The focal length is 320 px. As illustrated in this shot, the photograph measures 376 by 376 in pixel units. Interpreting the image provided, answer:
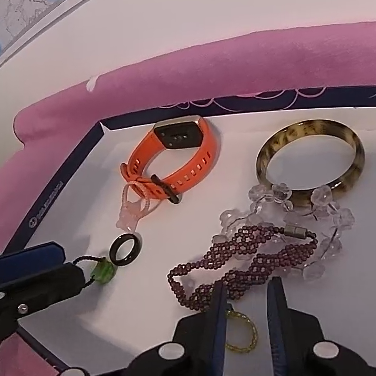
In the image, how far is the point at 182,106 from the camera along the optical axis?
0.758 feet

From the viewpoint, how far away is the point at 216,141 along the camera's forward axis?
0.683 ft

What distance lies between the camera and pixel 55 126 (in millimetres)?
463

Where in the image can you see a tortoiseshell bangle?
[310, 163]

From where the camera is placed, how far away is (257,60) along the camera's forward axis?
0.24 meters

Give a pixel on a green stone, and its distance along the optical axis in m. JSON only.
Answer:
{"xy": [240, 334], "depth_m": 0.127}

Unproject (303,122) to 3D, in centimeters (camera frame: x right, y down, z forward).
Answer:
(6.9, -4.1, 18.3)

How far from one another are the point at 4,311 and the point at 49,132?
41.0cm

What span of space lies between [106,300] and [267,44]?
0.22 meters

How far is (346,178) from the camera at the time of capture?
0.471 feet

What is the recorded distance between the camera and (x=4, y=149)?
80.1 cm

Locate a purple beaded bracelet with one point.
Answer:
(242, 263)

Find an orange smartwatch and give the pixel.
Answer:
(176, 158)

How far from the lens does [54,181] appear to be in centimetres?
26.0

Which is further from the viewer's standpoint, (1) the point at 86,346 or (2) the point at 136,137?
(2) the point at 136,137

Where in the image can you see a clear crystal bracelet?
(294, 211)

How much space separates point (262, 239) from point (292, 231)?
0.046 feet

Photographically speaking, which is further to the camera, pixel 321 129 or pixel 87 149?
pixel 87 149

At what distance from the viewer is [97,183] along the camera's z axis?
26.7 cm

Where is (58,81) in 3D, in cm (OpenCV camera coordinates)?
(-19.7, -15.8, 43.8)

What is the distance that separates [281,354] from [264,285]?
0.06 m

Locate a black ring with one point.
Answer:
(126, 250)

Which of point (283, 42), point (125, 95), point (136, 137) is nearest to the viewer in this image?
point (283, 42)
